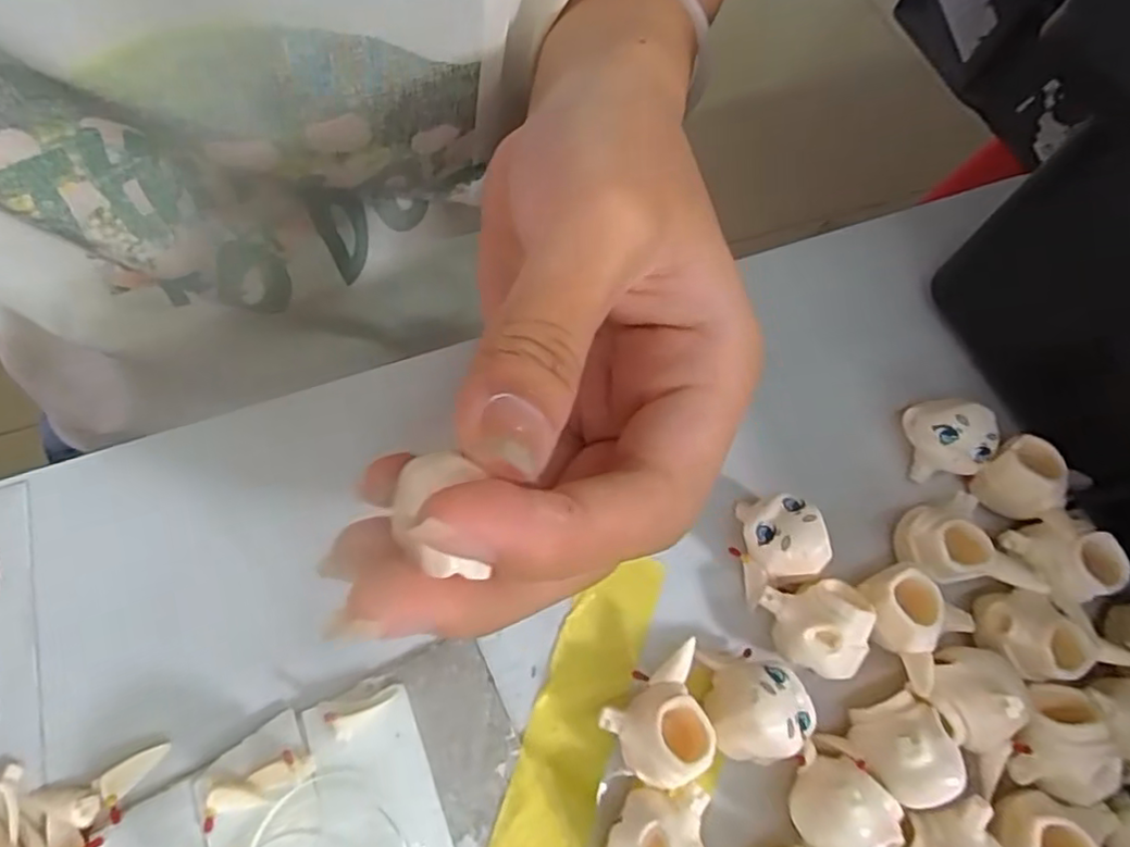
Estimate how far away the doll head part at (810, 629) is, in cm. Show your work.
Edges: (760, 606), (872, 606)
Actual size ≈ 2.5 cm
Size in the image = 872 - 760 = 112 px
Focal length ≈ 670 px
Distance from the camera = focal length · actual size / size in the image = 670 · 2.5 / 112 = 15.0 cm
